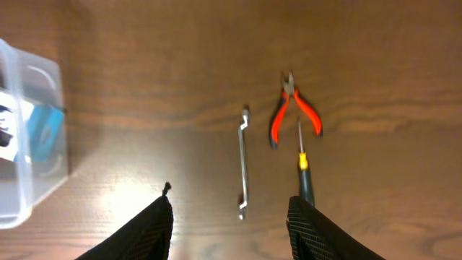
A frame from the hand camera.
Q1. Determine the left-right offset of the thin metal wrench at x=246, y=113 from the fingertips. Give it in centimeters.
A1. right 2.4 cm

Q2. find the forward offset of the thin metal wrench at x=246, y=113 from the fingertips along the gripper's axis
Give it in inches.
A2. 9.7 in

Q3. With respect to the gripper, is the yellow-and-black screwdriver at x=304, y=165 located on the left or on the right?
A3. right

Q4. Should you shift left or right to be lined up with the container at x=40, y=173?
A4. left

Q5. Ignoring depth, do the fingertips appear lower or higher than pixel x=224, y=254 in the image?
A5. higher

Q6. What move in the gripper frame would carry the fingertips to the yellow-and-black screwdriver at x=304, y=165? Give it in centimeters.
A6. right 11.1 cm, down 12.3 cm and forward 22.4 cm

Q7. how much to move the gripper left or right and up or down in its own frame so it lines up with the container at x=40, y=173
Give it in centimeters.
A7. left 26.1 cm and down 11.8 cm

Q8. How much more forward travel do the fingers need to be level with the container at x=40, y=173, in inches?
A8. 7.6 in

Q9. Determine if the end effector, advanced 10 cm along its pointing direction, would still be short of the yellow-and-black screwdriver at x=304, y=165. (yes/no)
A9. yes

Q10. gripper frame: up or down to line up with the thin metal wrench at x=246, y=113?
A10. down

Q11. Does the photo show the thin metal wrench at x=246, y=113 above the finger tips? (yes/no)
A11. yes

